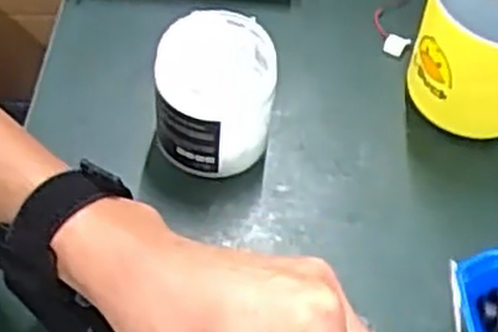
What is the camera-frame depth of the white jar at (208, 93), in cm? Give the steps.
Edges: (215, 9), (215, 179)
Physical size across the line of sight ≈ 10.7 cm
Apparent size = 179 - 9 = 170 px
Focal length ≈ 810 px
Distance from the camera = focal length × physical size / apparent size = 810 × 10.7 / 170 = 51.0 cm
